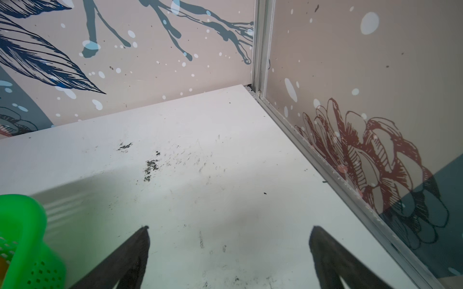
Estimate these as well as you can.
> What's the left-right separation from the fingertips to the green basket at (x=37, y=268)? Reply in plain English.
The side offset from the fingertips to the green basket at (x=37, y=268) works out to 18.6 cm to the left.
> vertical gripper-frame offset to the green basket at (x=37, y=268)? Reply in plain English.
To bring the jaws onto the green basket at (x=37, y=268) vertically in the wrist view, the gripper should travel 8.2 cm down.
> how far do the fingers have to go forward to get to the green basket at (x=37, y=268)
Reply in plain English.
The forward distance from the fingertips along the approach axis to the green basket at (x=37, y=268) is 2.5 cm.
